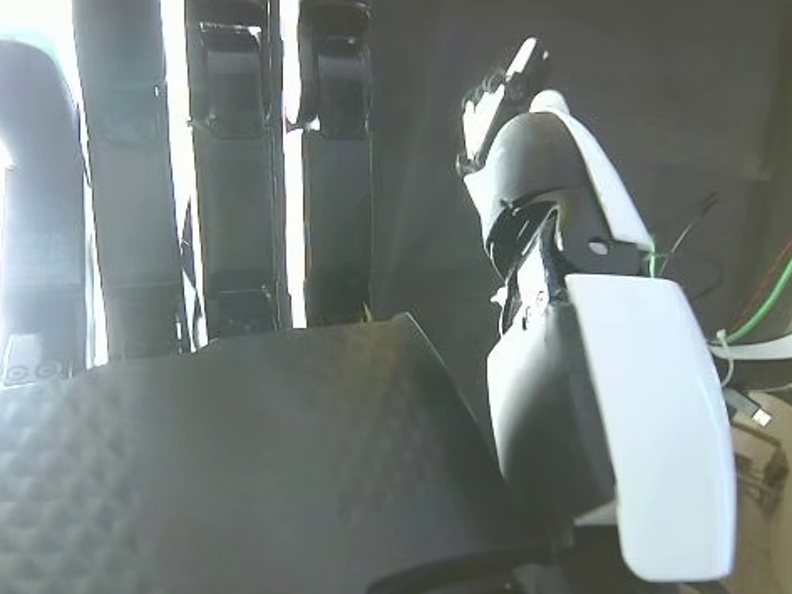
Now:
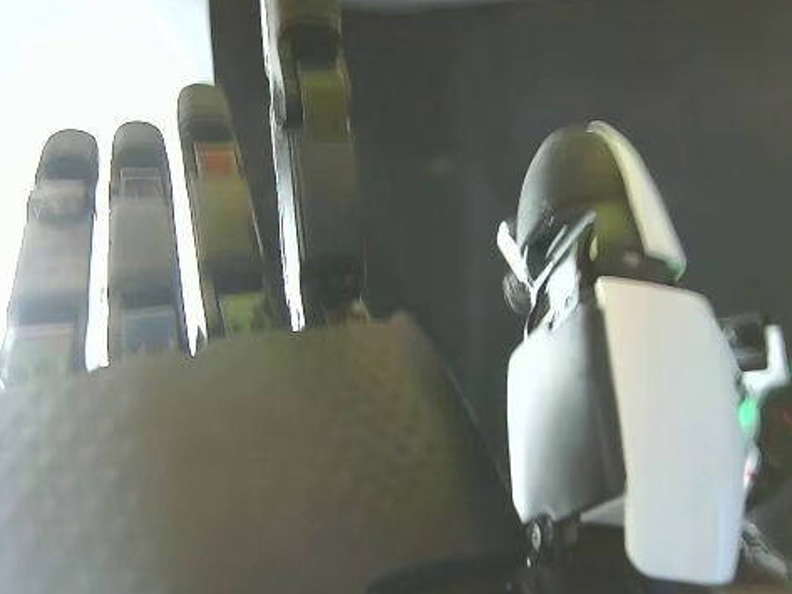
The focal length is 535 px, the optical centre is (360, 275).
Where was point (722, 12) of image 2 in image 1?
[653, 8]
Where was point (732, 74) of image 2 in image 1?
[649, 58]
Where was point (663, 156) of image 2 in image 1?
[583, 111]
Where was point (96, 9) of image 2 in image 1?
out of view
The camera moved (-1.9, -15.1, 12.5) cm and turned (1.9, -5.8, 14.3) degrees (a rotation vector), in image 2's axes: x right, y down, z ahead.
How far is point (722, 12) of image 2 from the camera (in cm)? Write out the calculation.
In image 1: (653, 8)
Lens distortion: too large to triangulate
Depth by eye ≈ 53.7 cm
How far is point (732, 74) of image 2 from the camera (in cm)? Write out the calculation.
In image 1: (649, 58)
Lens distortion: too large to triangulate
Depth by eye ≈ 54.8 cm
